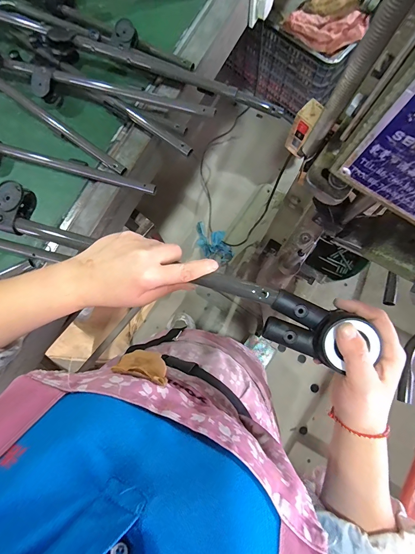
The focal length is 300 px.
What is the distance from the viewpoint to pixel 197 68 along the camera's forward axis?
2.044 ft

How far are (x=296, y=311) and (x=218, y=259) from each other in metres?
1.020

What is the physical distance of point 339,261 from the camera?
23.36 inches

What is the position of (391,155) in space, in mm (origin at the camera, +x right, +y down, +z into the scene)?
(79, -53, 128)

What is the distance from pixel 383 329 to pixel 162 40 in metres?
0.713

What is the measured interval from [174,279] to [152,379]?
0.324ft

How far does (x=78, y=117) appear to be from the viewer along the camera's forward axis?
0.613 meters

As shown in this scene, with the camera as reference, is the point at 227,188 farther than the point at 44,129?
Yes

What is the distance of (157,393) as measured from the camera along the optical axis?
9.48 inches

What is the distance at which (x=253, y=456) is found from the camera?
0.689 ft

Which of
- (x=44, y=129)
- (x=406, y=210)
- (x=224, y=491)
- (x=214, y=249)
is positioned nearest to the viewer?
(x=406, y=210)

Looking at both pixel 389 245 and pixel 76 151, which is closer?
pixel 389 245

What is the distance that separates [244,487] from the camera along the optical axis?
18.6 centimetres

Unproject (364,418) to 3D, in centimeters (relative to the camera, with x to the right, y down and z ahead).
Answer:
(14.3, 12.9, 26.9)

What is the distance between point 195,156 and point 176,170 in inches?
5.02

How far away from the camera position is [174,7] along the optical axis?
65.9cm

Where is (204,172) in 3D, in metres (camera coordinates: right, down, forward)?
(-0.014, -0.528, 1.497)

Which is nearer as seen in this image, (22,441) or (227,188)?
(22,441)

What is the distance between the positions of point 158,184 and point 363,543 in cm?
143.4

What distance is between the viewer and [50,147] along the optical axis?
585mm

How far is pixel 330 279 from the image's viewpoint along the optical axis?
0.540 meters

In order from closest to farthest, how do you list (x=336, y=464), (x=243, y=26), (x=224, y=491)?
(x=224, y=491)
(x=336, y=464)
(x=243, y=26)

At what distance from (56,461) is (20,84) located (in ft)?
2.398
